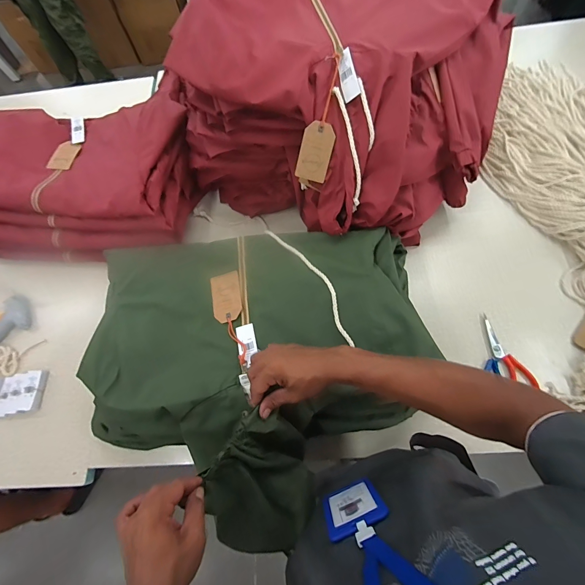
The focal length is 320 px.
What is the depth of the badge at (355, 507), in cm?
38.4
